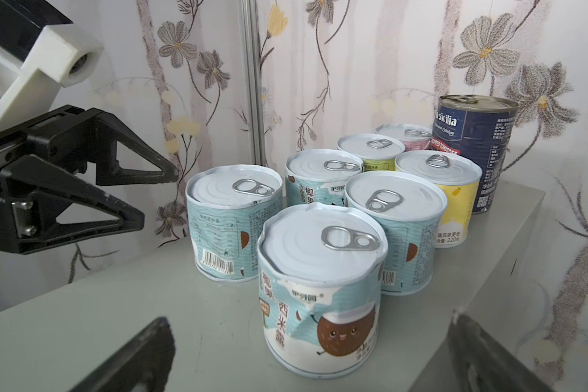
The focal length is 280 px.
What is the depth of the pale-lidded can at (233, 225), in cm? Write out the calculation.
Physical size ≈ 9.1 cm
Opposite edges: (233, 165), (233, 281)
Apparent size = 281 - 165 = 116 px
Depth = focal length * physical size / apparent size = 280 * 9.1 / 116 = 22.0 cm
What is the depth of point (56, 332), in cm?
17.6
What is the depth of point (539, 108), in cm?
42.3
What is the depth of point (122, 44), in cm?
61.8
